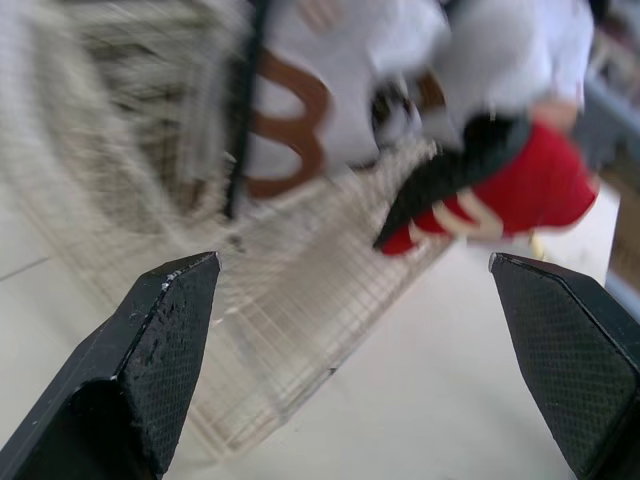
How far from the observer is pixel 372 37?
13.2cm

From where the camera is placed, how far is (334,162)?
0.168 metres

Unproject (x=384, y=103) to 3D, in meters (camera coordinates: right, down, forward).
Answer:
(0.027, -0.058, 0.172)

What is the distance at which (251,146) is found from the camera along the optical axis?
16.2 cm

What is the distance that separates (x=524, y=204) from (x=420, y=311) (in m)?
0.165

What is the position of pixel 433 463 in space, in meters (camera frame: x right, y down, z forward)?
(0.074, 0.152, 0.260)

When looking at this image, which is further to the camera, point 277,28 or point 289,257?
point 289,257

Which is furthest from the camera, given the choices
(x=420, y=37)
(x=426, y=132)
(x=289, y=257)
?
(x=289, y=257)

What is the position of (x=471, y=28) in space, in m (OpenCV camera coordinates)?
(0.062, -0.087, 0.164)

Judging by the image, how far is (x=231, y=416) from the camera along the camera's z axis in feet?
0.766

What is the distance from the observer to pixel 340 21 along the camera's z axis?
131mm

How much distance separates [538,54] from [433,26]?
0.060 meters

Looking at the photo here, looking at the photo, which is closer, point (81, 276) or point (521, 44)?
point (521, 44)

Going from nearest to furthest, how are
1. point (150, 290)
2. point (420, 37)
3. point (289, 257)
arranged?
point (150, 290)
point (420, 37)
point (289, 257)

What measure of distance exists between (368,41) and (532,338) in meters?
0.105

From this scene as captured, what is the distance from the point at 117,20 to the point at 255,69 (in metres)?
0.053

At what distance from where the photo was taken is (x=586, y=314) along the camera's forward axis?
0.066 metres

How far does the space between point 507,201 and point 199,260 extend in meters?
0.166

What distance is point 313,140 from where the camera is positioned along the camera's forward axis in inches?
6.23

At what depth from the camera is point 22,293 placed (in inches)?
8.97

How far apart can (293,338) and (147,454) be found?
22.3 cm

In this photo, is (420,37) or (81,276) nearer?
(420,37)

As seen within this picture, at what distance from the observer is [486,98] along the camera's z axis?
17.6cm
